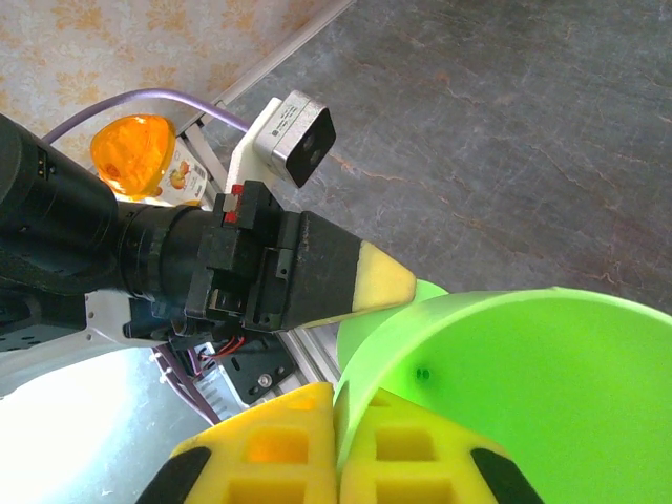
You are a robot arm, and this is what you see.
is the spot at (333,296) more distant from the lens than the spot at (467,72)
(Y/N)
N
What's the distance between the spot at (487,374) and the spot at (74,290) in centimeters? Just the number.
20.0
Depth reading at the spot at (557,45) in centimeters? Just the number.
44.0
What's the camera depth reading for the spot at (98,68) in centimeters? Just the number.
48.8
Say the depth of the spot at (74,290). Answer in centimeters. Just the number.
20.8
